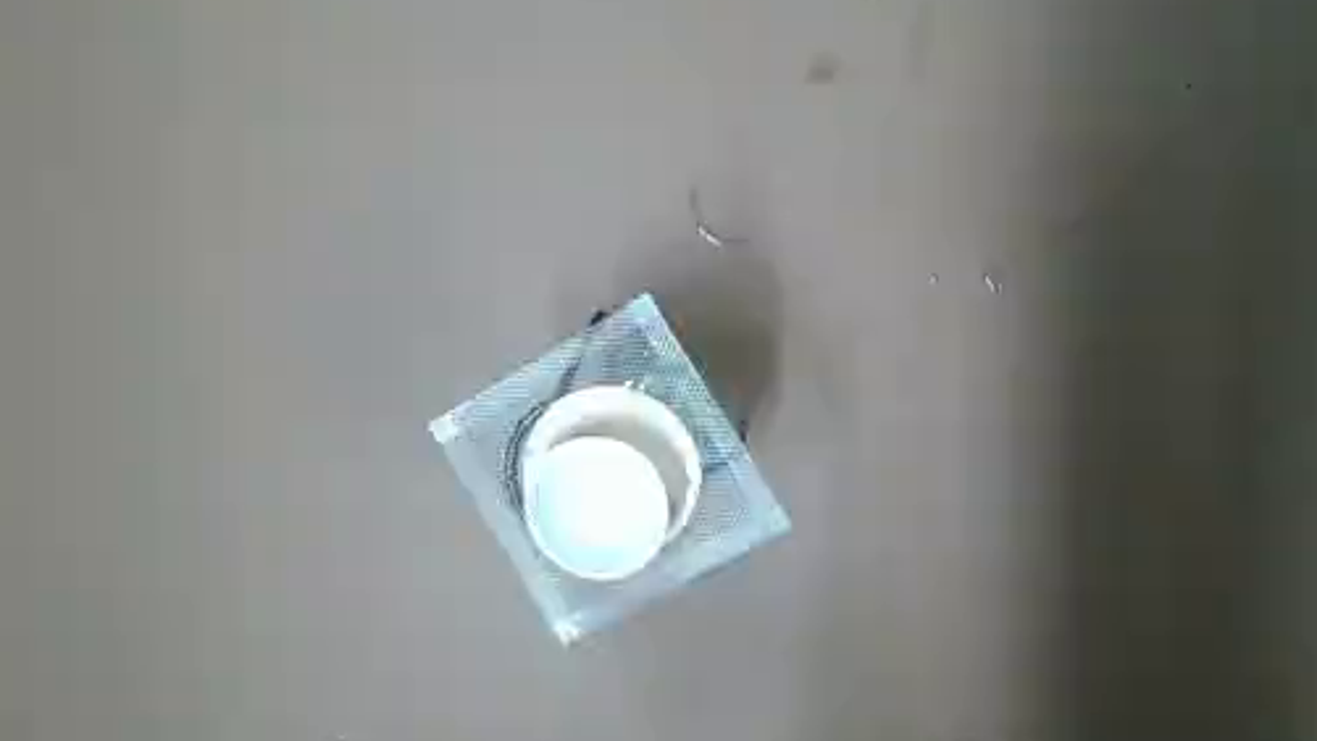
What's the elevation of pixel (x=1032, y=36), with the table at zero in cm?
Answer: 0.0
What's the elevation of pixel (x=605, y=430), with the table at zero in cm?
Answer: 13.0
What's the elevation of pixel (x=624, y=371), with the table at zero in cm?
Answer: 12.8
